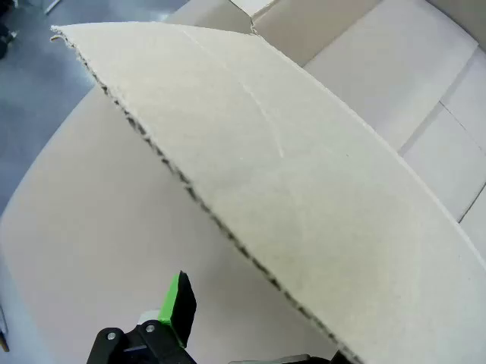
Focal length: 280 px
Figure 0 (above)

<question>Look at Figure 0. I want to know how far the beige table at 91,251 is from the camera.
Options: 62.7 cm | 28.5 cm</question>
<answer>28.5 cm</answer>
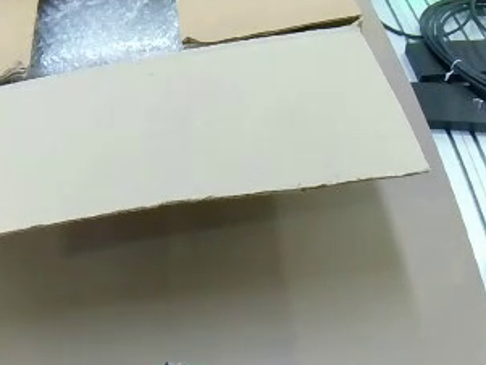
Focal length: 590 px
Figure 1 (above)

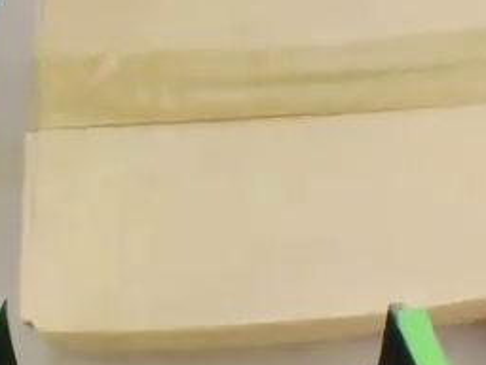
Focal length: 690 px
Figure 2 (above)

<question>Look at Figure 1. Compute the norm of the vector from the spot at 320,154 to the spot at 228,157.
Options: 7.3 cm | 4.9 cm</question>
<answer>4.9 cm</answer>
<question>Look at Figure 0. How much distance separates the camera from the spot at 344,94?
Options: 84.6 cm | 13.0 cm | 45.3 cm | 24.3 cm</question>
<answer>24.3 cm</answer>
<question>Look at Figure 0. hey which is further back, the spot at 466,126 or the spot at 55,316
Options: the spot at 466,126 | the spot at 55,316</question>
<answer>the spot at 55,316</answer>
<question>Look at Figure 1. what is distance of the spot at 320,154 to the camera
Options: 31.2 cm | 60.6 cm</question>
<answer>31.2 cm</answer>
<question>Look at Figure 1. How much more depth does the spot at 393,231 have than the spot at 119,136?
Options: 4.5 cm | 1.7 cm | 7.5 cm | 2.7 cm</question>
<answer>7.5 cm</answer>
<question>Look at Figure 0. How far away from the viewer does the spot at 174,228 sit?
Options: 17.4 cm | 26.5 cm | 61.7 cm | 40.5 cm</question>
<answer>26.5 cm</answer>
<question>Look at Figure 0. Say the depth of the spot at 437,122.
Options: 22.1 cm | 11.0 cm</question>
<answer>22.1 cm</answer>
